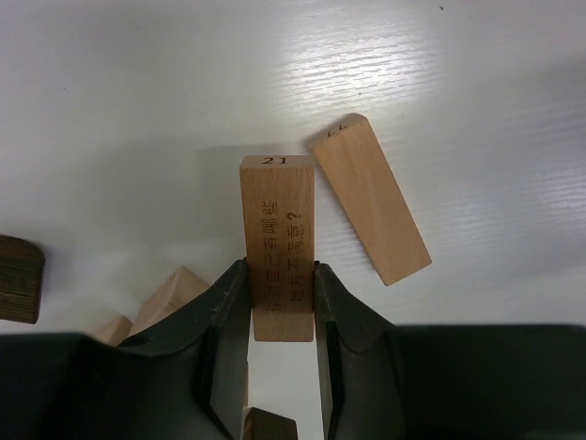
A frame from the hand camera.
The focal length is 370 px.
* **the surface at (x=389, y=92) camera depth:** 14.9 centimetres
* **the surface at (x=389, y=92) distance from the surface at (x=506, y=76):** 5.0 centimetres
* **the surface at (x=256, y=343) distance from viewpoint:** 19.1 centimetres
